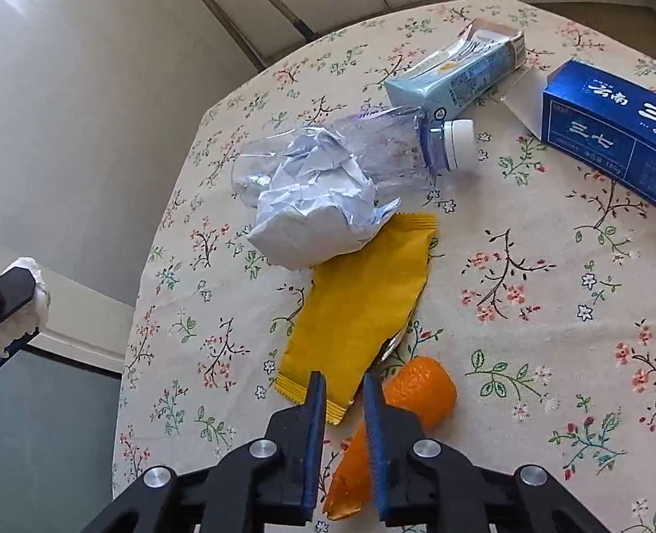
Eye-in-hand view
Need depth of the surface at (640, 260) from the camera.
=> Approximately 13.2 centimeters.
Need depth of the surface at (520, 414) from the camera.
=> Approximately 13.8 centimeters.
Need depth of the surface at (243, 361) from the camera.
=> Approximately 23.0 centimeters.
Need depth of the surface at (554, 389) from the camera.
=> Approximately 13.4 centimeters.
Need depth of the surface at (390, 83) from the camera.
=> Approximately 22.5 centimeters.
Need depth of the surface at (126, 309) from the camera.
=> Approximately 34.9 centimeters.
